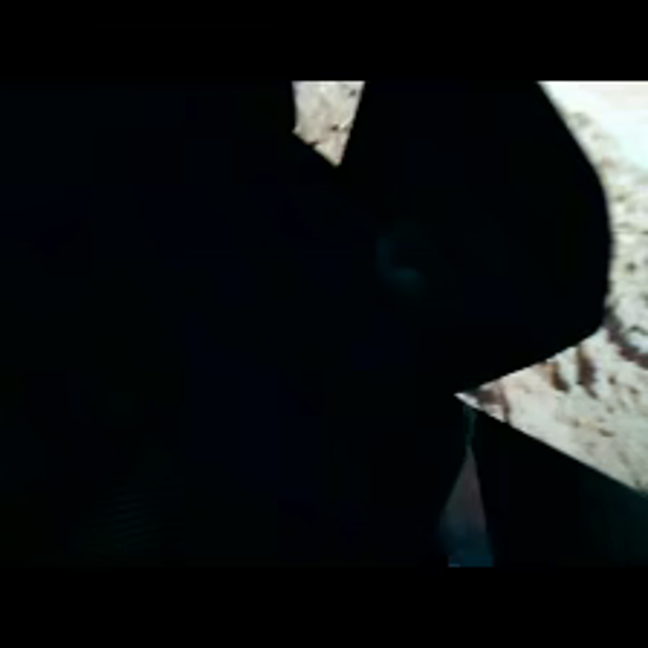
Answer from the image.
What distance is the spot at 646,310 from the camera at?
10.9 inches
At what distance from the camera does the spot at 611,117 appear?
10.5 inches
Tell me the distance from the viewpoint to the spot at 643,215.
10.7 inches
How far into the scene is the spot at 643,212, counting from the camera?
10.7 inches
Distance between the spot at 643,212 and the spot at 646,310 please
1.5 inches
